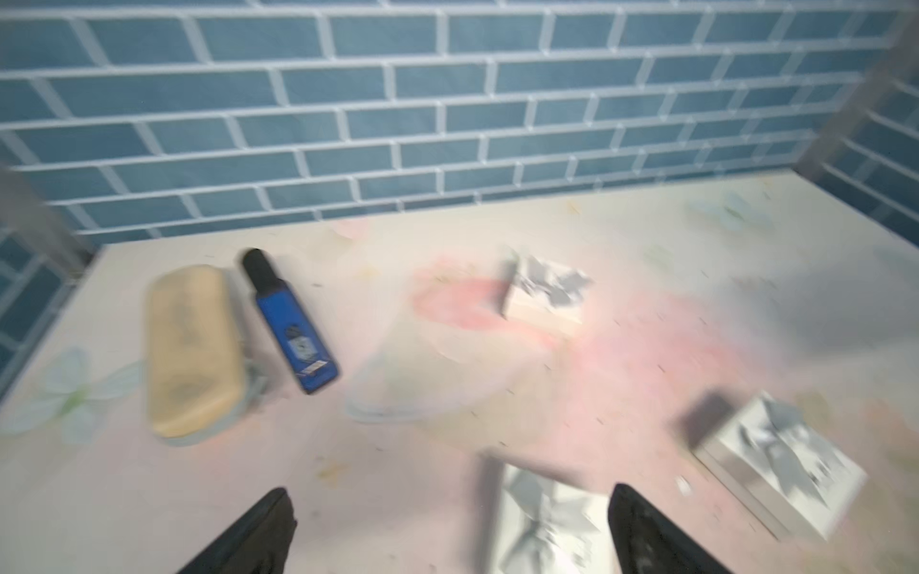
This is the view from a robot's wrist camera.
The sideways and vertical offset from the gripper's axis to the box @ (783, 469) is 23.9 centimetres to the right and 11.1 centimetres down.
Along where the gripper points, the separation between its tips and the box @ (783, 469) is 9.3 centimetres.
